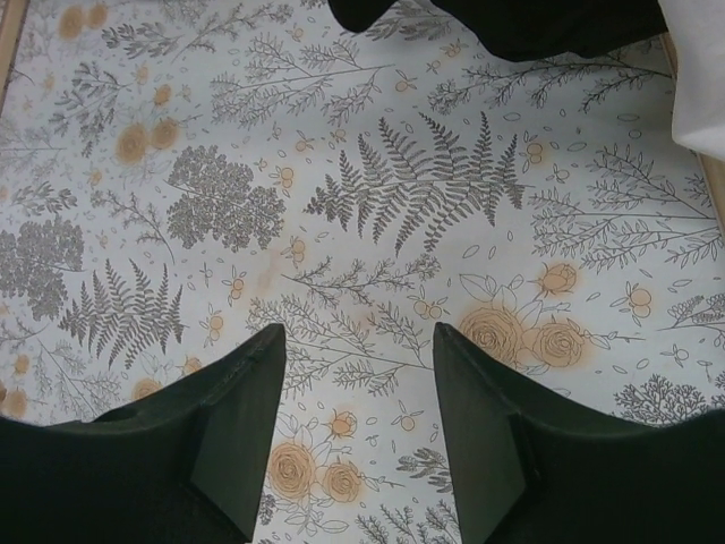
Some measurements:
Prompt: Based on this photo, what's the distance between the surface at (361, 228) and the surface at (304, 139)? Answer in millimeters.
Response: Approximately 89 millimetres.

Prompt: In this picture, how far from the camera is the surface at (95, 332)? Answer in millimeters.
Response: Approximately 411 millimetres.

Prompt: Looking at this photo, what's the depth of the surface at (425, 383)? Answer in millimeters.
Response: Approximately 293 millimetres.

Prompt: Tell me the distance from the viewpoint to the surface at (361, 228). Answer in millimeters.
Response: Approximately 321 millimetres.

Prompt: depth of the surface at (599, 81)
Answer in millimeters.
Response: Approximately 271 millimetres.

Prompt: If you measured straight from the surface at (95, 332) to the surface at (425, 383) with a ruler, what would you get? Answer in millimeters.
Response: Approximately 313 millimetres.

